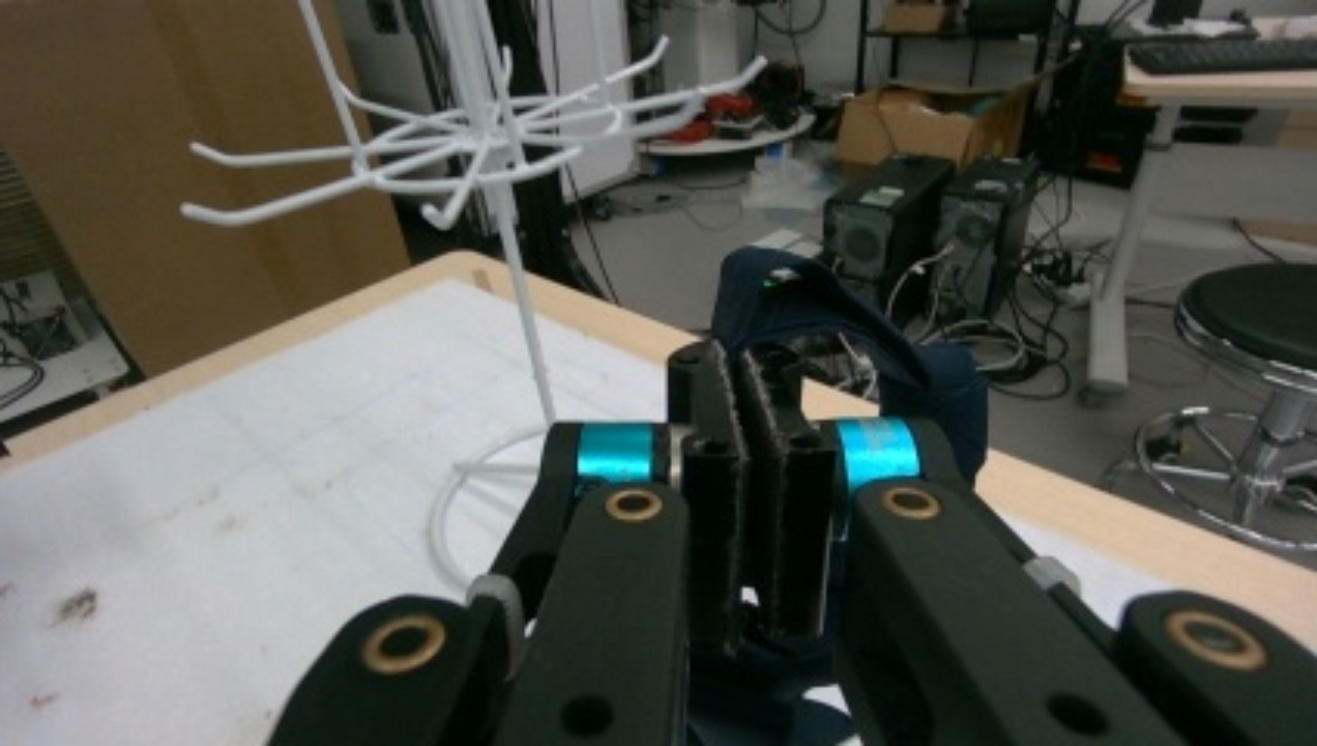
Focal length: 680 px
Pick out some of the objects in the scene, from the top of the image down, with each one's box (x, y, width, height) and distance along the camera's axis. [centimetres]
1. cardboard box: [0, 0, 410, 376], 145.5 cm
2. black computer tower: [1037, 25, 118, 165], 237.4 cm
3. black keyboard: [1128, 37, 189, 38], 108.4 cm
4. white desk: [1081, 62, 236, 339], 142.9 cm
5. cardboard box: [836, 71, 214, 97], 221.9 cm
6. black computer tower: [823, 155, 134, 168], 148.1 cm
7. black computer tower: [932, 155, 109, 165], 152.7 cm
8. white desk: [0, 255, 1317, 491], 37.3 cm
9. black stool: [1134, 264, 183, 286], 100.4 cm

